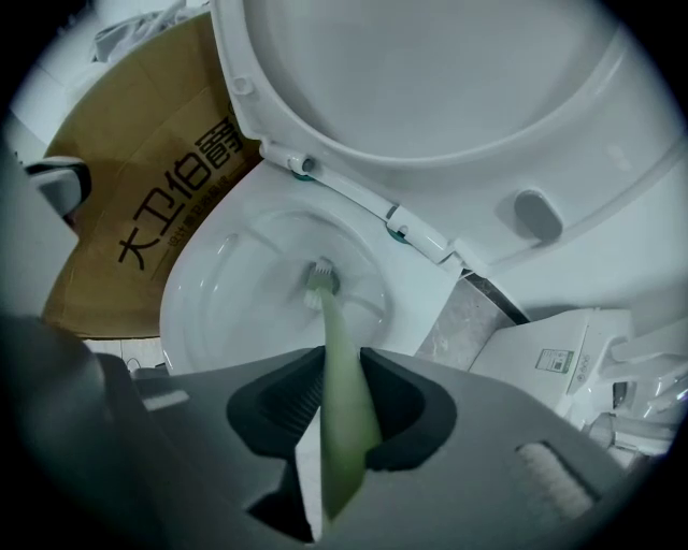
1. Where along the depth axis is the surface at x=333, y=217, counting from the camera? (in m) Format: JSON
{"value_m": 0.215}
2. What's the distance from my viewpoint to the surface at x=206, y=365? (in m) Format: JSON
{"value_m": 0.211}
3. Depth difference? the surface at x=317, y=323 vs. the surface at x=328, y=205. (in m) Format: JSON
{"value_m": 0.128}
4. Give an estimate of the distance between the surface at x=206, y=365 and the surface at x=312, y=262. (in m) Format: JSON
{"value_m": 0.299}
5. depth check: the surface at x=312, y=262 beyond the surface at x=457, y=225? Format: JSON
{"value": true}
